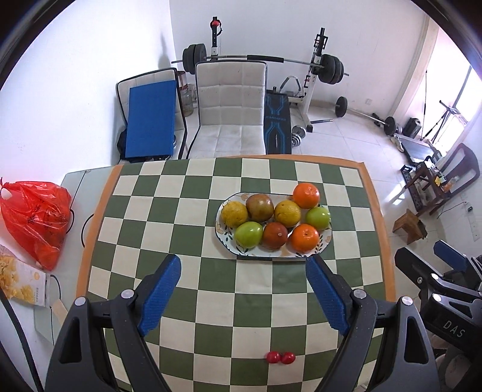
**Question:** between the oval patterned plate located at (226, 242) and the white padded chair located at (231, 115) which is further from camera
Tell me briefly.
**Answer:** The white padded chair, by depth.

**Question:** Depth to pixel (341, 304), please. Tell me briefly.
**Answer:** Depth: 67 millimetres.

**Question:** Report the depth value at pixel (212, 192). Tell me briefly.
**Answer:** Depth: 484 millimetres.

